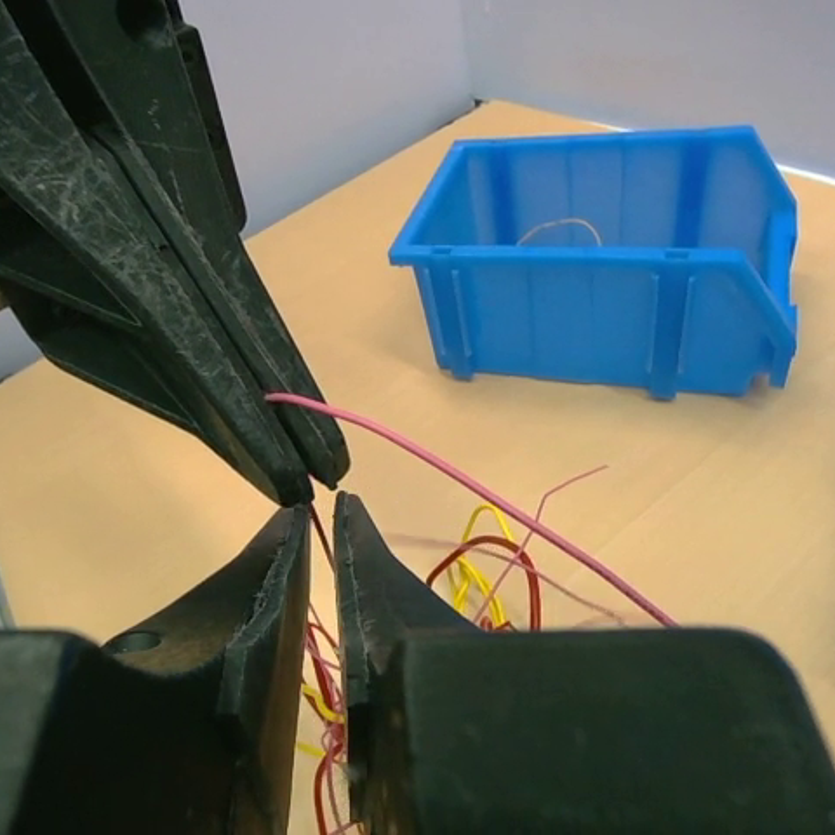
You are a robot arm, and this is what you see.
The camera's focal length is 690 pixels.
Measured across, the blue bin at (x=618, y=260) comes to 23.7 centimetres.
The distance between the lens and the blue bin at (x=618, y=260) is 38.2 centimetres.
